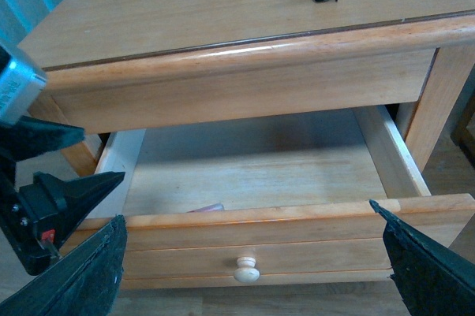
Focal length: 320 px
### State the position of the round knob relative to the fingertips of the gripper as x, y, z values in centimetres, with the camera axes being x forward, y right, z up.
[19.3, 1.4, -9.0]

